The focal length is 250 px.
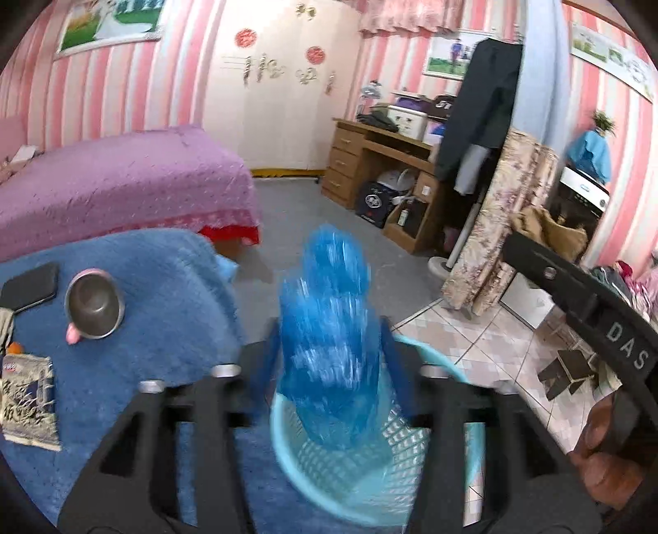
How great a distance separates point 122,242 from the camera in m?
0.34

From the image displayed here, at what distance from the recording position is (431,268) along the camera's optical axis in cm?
154.3

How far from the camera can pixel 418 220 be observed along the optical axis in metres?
1.61

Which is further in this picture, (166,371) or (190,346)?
(190,346)

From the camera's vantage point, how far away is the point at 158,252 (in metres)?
0.35

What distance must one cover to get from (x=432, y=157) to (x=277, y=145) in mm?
1614

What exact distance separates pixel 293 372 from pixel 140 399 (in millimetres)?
66

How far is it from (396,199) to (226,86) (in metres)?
1.75

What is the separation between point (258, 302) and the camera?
102.1cm

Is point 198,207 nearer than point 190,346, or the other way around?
point 190,346

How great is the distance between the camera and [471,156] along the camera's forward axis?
43.44 inches

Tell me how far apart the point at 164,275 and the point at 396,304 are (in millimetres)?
1070

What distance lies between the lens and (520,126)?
71.2 cm

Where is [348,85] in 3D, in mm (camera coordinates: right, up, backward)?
(226, 1969, -2336)

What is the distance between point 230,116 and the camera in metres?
1.88

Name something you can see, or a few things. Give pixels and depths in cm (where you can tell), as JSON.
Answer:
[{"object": "black flat case", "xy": [29, 285]}, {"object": "light blue basket", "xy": [287, 447], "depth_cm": 17.9}, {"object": "blue blanket", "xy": [164, 311], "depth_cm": 26.5}, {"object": "blue plastic bag", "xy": [329, 328], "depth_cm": 10.7}, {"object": "printed wrapper", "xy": [29, 398]}]

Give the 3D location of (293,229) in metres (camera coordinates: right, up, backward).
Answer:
(-0.229, 0.205, -1.616)

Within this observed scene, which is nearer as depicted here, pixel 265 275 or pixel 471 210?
pixel 265 275
